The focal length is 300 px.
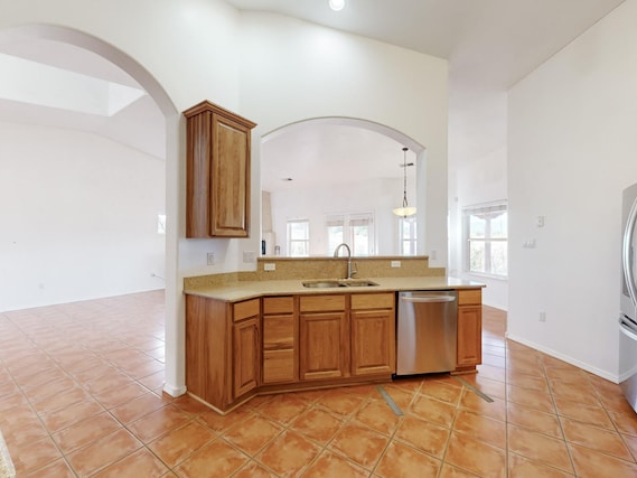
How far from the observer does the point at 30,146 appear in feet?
16.7

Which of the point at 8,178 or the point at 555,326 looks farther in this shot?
the point at 8,178

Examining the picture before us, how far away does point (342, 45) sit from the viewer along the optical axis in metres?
3.21

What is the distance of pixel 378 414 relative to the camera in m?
2.17

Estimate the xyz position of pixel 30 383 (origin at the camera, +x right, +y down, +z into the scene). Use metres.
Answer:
(-2.42, 1.22, 2.45)

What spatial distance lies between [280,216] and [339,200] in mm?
2162

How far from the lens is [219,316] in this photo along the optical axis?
2147 millimetres

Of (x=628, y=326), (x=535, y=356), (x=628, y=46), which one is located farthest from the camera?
(x=535, y=356)

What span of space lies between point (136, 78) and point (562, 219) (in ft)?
13.7

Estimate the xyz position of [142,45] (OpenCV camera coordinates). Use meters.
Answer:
(-1.29, -1.41, 2.16)

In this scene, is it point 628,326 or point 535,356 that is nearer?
point 628,326

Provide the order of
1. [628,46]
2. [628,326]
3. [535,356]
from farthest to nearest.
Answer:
1. [535,356]
2. [628,46]
3. [628,326]

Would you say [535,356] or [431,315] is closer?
[431,315]

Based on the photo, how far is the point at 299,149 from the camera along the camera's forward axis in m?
5.45

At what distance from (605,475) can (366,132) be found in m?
4.24

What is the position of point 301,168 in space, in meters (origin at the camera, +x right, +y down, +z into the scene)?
(-0.39, -1.58, 6.79)

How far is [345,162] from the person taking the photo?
6414 mm

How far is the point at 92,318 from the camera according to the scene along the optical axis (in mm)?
4466

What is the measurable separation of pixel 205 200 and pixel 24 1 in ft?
4.74

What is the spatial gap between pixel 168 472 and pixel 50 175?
6.03 meters

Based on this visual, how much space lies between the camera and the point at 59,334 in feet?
12.2

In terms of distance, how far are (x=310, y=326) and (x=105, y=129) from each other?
580 centimetres

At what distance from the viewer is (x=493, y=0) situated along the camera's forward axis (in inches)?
107
